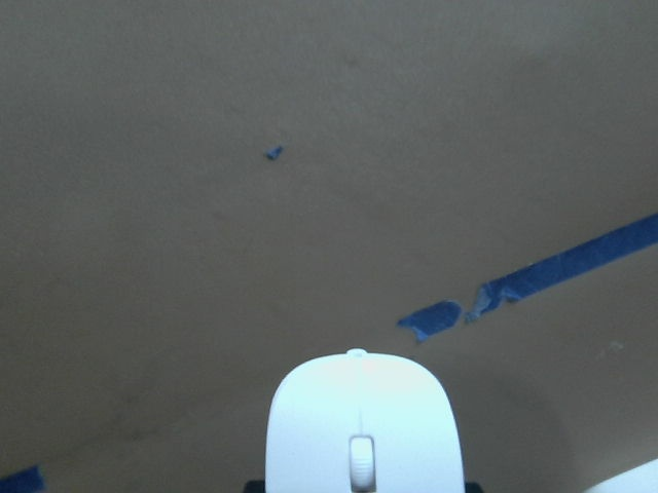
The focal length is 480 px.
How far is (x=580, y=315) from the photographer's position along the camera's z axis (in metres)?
0.166

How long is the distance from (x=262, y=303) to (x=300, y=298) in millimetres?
13

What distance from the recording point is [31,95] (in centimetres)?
16.0

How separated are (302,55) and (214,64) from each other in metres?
0.029

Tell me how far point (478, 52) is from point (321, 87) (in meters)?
0.052

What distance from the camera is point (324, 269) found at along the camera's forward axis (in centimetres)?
16.5

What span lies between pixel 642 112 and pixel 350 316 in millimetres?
118

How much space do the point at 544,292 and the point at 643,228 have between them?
3.9 cm

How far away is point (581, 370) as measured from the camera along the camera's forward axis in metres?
0.168

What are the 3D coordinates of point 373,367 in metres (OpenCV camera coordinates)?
(0.012, 0.033, 0.133)

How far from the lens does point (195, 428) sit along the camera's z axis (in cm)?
17.3

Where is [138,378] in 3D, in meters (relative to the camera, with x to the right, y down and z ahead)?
(-0.068, 0.046, 0.171)

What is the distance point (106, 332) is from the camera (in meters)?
0.169

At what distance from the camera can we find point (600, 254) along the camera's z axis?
163 mm

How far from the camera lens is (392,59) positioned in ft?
0.513

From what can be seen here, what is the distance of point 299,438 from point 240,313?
2.12 inches

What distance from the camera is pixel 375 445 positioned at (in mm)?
124

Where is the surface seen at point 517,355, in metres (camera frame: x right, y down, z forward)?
(0.066, 0.037, 0.168)
